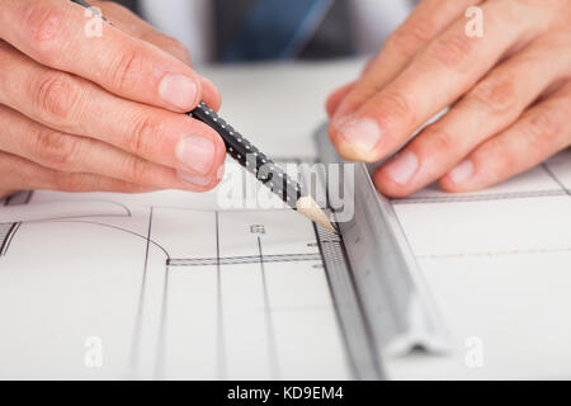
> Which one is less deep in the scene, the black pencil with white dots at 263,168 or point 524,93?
The black pencil with white dots at 263,168 is nearer the lens.
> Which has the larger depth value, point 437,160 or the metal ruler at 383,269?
Point 437,160 is deeper.
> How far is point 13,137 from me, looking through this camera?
Looks like 37.8cm.
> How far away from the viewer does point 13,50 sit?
Its depth is about 36.9cm.
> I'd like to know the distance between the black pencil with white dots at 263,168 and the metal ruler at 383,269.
It's about 6.8cm.
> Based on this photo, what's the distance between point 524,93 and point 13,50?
About 21.6cm.
